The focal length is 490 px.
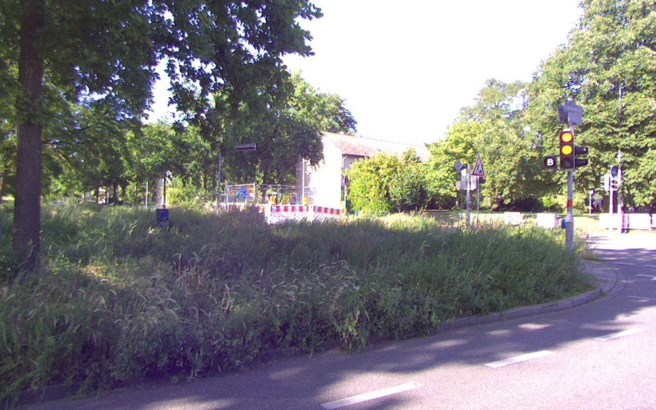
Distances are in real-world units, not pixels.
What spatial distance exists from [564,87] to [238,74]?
29.6m

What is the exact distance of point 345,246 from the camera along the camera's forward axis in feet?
27.8

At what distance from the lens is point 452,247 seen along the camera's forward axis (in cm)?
820

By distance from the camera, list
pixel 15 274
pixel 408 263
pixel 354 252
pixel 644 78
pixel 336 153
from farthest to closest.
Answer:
pixel 336 153 → pixel 644 78 → pixel 354 252 → pixel 408 263 → pixel 15 274

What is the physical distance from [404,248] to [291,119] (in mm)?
24691

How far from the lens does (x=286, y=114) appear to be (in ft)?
105

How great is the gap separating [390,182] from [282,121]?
16606 millimetres

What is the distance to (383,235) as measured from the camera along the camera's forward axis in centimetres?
950

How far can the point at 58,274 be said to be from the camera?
5795 millimetres

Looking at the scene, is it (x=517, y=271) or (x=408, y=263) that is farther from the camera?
(x=517, y=271)

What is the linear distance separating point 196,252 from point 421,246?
4.16 metres

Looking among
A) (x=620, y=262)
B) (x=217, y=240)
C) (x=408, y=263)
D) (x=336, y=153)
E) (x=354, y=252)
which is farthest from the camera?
(x=336, y=153)

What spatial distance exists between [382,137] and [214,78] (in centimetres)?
6287

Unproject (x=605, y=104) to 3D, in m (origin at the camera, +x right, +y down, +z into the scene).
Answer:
(16.29, -5.72, 30.28)

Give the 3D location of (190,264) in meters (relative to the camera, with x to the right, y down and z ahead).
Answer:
(-1.91, 0.78, 6.58)

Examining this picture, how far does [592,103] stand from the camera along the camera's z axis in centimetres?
2986

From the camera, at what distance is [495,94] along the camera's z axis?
2144 inches

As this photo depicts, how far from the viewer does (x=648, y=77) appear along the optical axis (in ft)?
94.7

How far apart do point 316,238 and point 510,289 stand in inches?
121

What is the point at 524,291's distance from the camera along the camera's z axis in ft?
24.9

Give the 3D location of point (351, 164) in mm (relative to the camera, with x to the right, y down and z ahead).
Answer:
(2254, -3917, 49462)

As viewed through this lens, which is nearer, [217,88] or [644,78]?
[217,88]

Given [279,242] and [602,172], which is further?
[602,172]
